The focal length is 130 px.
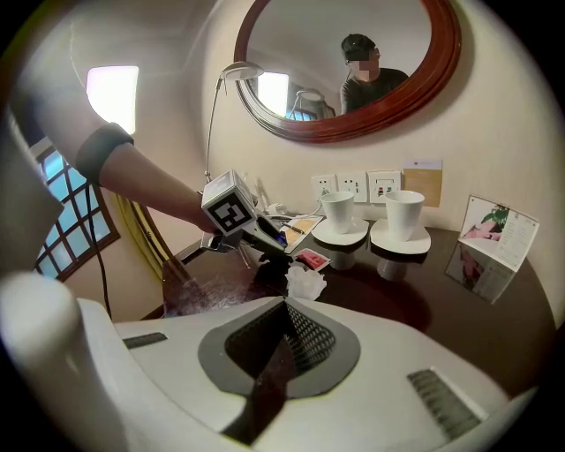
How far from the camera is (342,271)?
0.773 feet

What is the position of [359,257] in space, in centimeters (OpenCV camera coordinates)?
(15.8, 6.0, 25.2)

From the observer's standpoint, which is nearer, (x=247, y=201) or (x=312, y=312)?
(x=312, y=312)

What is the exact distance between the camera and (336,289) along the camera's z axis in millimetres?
207

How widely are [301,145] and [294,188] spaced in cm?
16.9

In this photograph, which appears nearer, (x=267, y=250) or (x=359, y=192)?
(x=267, y=250)

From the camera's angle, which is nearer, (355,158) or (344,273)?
(344,273)

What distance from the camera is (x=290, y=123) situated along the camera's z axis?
378mm

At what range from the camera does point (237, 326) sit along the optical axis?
0.213ft

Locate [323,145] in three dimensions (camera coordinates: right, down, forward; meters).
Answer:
(0.124, -0.260, 0.367)

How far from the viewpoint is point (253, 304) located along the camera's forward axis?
0.315ft

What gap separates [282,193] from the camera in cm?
58.5

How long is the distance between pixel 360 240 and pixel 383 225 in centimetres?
8.2

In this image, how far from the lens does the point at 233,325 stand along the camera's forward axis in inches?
2.57

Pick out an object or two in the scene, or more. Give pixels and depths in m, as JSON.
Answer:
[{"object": "crumpled paper", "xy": [305, 282], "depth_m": 0.210}]

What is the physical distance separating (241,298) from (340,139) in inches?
18.04

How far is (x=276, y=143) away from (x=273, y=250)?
0.432 meters

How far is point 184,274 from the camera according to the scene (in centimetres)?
36.2
